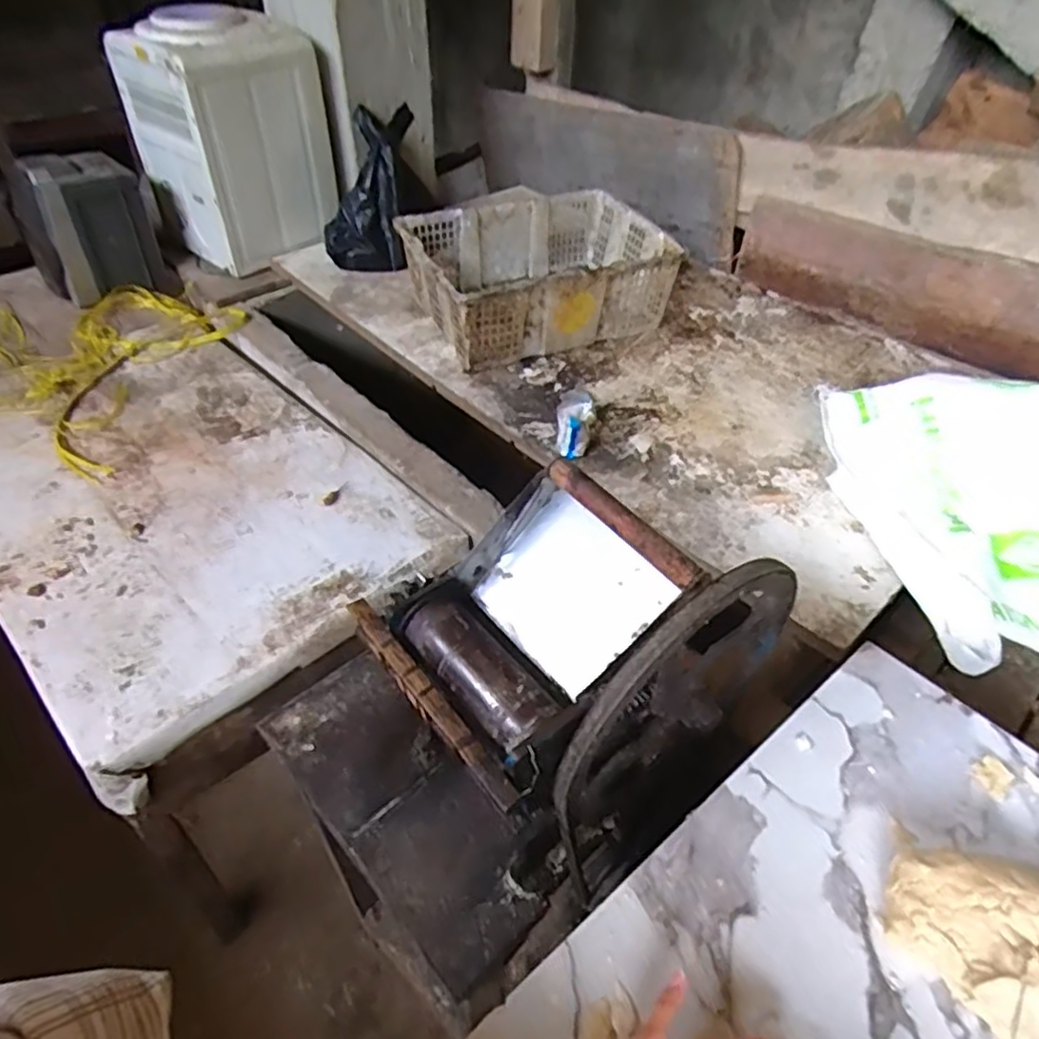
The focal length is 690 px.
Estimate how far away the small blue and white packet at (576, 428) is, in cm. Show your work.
Opposite edges: (576, 389), (575, 458)
Actual size ≈ 11.3 cm
Size in the image = sqrt((576 - 575)^2 + (458 - 389)^2) = 69 px
Depth = focal length * actual size / size in the image = 690 * 11.3 / 69 = 113.0 cm
